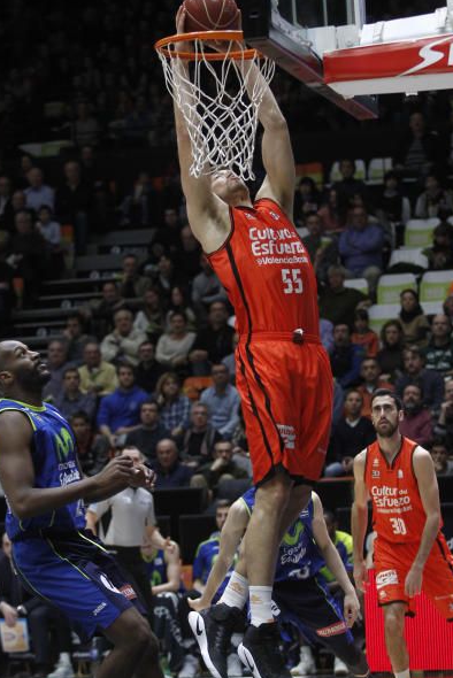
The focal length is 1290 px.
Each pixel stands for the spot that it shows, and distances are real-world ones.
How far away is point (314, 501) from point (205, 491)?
14.7ft

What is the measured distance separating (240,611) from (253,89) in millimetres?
2484

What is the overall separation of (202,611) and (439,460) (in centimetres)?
571

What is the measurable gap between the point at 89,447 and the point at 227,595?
762 cm

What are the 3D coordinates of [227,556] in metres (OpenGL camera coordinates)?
(0.00, -1.32, -7.82)

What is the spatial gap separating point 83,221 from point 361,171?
394 cm

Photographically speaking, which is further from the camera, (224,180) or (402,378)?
(402,378)

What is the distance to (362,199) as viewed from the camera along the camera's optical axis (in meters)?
15.4

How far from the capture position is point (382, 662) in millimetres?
9846

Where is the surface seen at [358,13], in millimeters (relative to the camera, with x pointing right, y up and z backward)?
(676, 1674, -6670)

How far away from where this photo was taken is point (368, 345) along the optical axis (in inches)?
538

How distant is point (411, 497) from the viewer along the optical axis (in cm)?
823

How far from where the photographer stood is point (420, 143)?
1592cm

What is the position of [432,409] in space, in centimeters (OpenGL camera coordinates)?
(201, -69, -1255)

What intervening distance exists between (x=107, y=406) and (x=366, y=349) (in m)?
2.89

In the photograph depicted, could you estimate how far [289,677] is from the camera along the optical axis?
548 centimetres

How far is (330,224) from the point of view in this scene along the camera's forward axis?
50.6 ft

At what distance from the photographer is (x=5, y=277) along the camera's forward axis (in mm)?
17052

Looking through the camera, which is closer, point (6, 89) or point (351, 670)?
point (351, 670)

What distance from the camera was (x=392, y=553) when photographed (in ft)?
27.1

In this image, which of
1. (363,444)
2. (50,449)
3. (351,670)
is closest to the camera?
(50,449)

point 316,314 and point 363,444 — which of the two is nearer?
point 316,314

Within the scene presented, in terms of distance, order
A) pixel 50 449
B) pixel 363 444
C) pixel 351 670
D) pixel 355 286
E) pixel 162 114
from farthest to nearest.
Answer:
pixel 162 114
pixel 355 286
pixel 363 444
pixel 351 670
pixel 50 449
